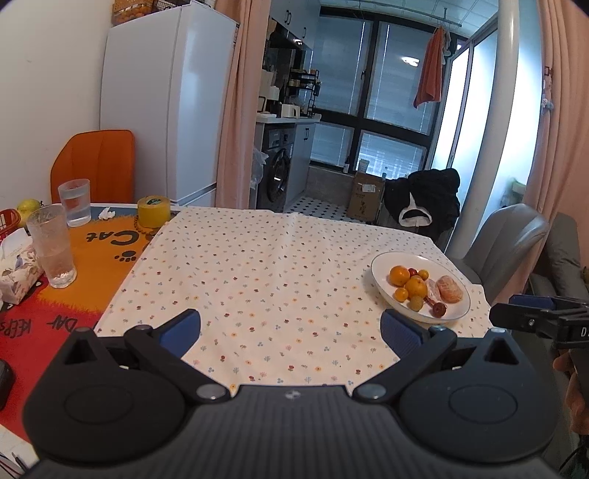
From the viewpoint of this photo, pixel (410,63) is 221.2 cm away.
The depth of pixel (284,117) minus the depth of pixel (170,362) comes out to 194.7 cm.
Judging by eye, pixel (436,140) is 231.0 cm from the camera.
In this image, the depth of pixel (438,336) is roughly 8.2 cm.
A string stretched from pixel (410,63) to pixel (73,203) would measure 306.7 cm.
Along the camera's viewing axis, pixel (130,154) is 92.2 cm out.
The range from the camera to pixel (73,203) is 48.2 cm.
